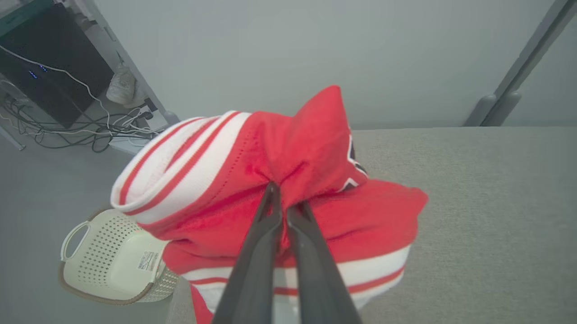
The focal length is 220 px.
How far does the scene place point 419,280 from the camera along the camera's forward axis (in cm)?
23.5

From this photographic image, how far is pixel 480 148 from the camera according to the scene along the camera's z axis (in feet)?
1.118

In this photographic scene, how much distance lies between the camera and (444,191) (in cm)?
29.6

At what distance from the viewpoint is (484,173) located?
30.8 centimetres

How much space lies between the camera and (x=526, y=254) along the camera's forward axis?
236 millimetres

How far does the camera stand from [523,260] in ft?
0.763

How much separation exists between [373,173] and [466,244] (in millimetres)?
138

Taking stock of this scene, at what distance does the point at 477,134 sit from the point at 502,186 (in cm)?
11.4

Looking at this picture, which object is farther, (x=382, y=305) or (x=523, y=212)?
(x=523, y=212)

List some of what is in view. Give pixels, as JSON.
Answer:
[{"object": "red jersey", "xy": [316, 148]}]

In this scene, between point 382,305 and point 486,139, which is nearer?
point 382,305

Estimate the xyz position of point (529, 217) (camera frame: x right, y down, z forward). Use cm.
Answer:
(29.8, 5.7, 26.0)

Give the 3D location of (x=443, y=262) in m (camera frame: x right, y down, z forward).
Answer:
(0.172, 0.102, 0.243)

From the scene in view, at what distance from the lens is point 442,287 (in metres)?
0.228

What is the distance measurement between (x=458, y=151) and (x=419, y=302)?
0.791 ft

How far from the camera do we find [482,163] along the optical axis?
0.320 metres

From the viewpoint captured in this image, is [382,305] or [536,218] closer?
[382,305]

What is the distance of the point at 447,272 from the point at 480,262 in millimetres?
41
